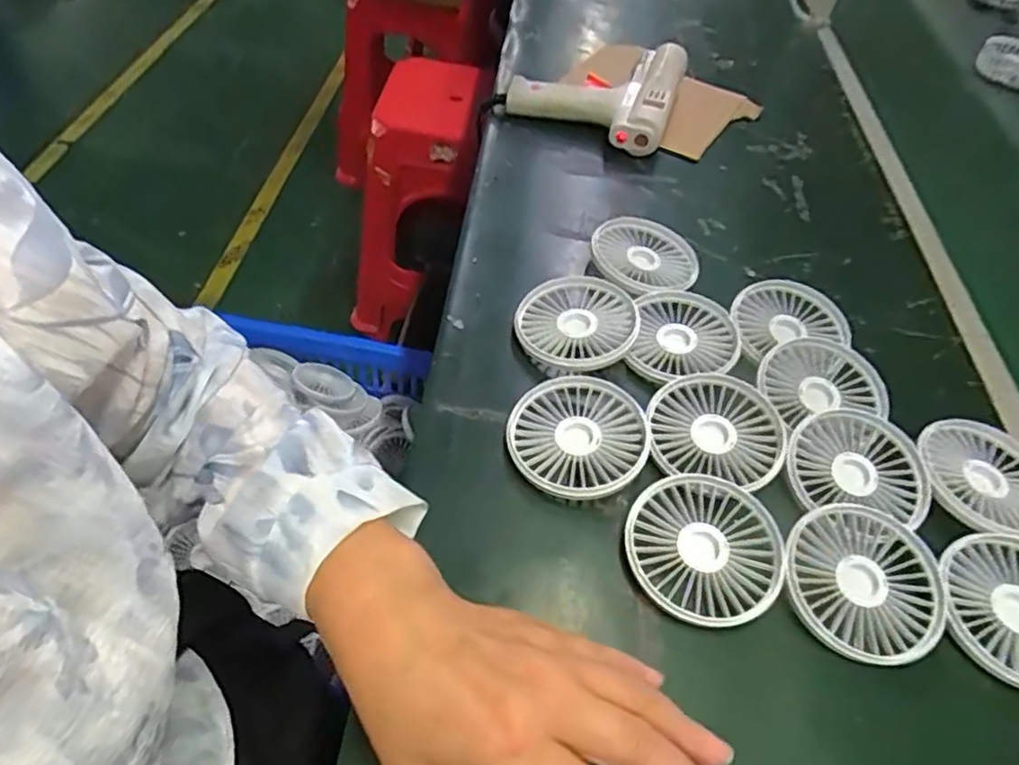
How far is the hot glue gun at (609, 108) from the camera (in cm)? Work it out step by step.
Endpoints: (505, 99), (675, 99)
True span ≈ 18.2 cm
Span in the image = 675 − 505 = 170 px
Focal length ≈ 640 px
Distance from the camera = focal length × true span / span in the image = 640 × 18.2 / 170 = 68.5 cm
